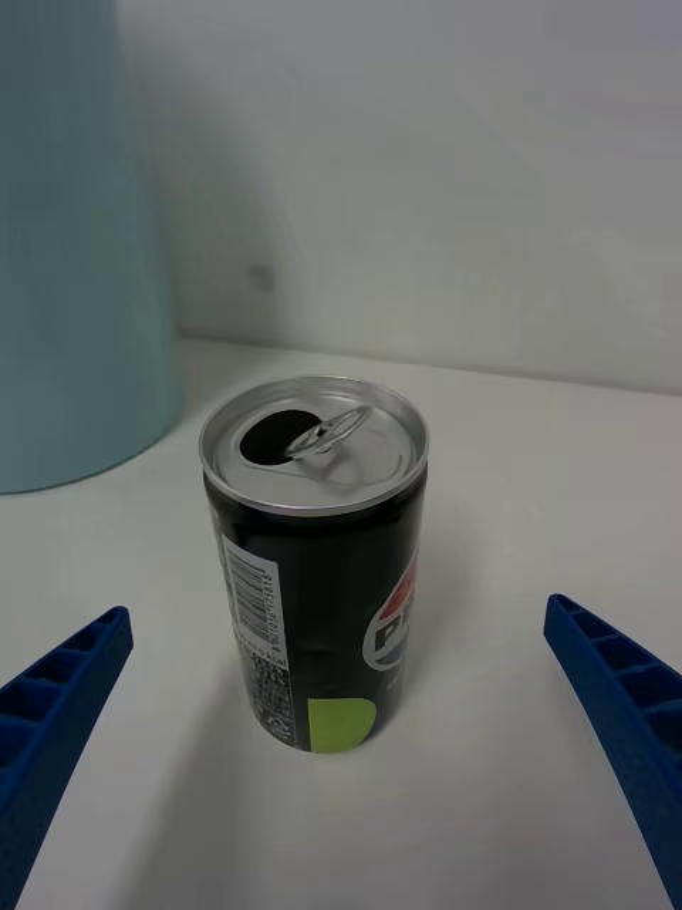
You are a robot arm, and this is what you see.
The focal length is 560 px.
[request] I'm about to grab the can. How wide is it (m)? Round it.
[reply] Just about 0.05 m.
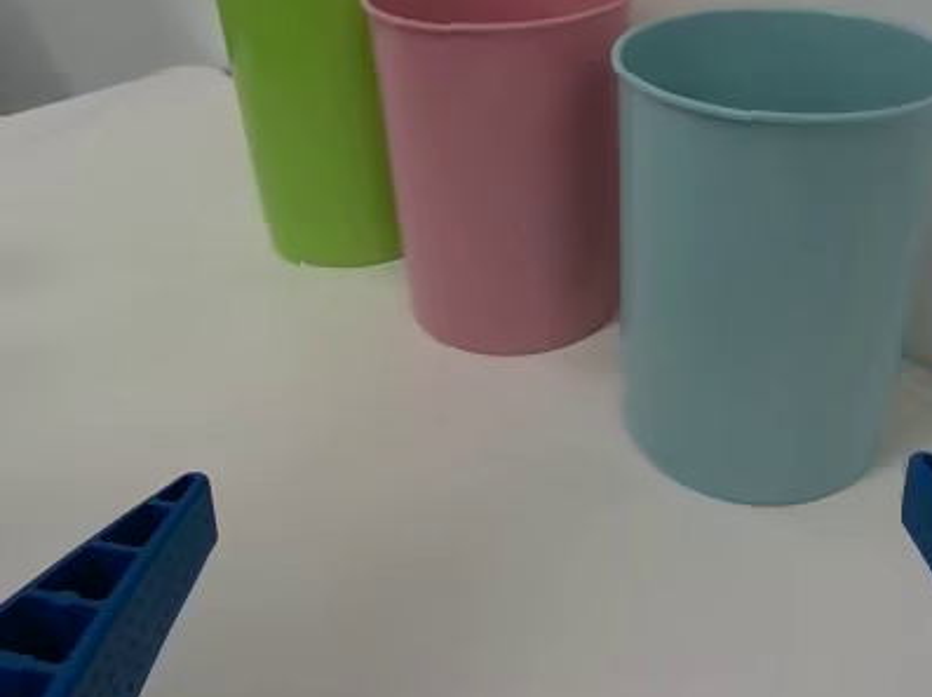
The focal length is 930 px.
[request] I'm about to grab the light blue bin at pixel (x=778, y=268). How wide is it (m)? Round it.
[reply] Just about 0.14 m.
